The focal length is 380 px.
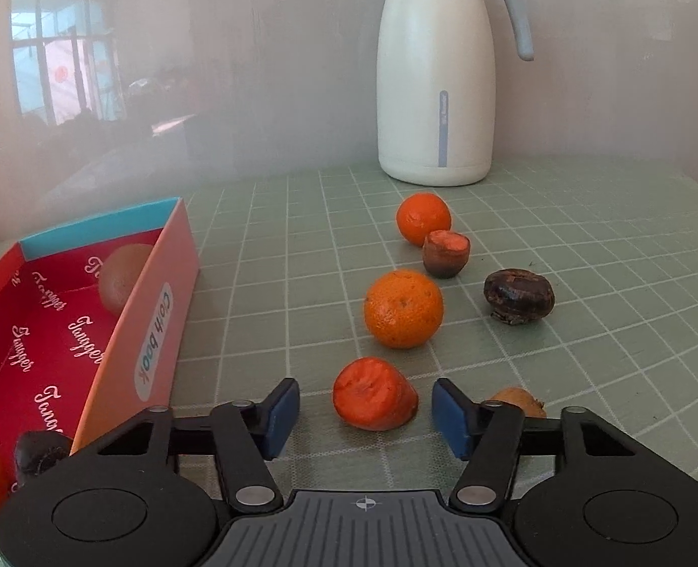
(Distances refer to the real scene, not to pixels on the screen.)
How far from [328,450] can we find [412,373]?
0.06m

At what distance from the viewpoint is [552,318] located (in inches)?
7.75

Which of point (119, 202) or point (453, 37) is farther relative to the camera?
point (119, 202)

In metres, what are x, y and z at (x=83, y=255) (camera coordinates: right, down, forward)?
(-0.210, -0.024, 0.244)

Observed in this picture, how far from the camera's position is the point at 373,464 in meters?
0.14

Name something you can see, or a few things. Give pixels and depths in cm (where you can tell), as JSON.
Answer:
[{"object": "pale round fruit", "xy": [123, 276], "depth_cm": 19.6}, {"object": "red box", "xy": [162, 311], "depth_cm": 17.8}, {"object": "white thermos jug", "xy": [436, 74], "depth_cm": 30.8}, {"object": "dark brown fruit", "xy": [519, 296], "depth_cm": 17.8}, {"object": "brownish fruit", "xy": [518, 398]}]

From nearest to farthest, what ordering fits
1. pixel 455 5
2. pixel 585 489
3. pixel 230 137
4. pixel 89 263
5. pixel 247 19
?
pixel 585 489, pixel 89 263, pixel 455 5, pixel 247 19, pixel 230 137

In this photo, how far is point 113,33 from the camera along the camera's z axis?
1.083 feet

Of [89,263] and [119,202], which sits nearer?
[89,263]

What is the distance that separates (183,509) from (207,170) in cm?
46.9

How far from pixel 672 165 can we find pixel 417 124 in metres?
0.57

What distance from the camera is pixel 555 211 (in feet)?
1.03

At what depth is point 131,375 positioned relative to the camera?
0.426ft

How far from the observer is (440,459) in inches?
5.32

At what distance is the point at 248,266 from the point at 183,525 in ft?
0.76

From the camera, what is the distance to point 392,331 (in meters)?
0.17

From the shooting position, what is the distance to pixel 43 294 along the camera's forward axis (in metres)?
0.25

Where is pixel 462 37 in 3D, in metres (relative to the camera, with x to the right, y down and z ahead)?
(0.104, -0.235, 0.290)
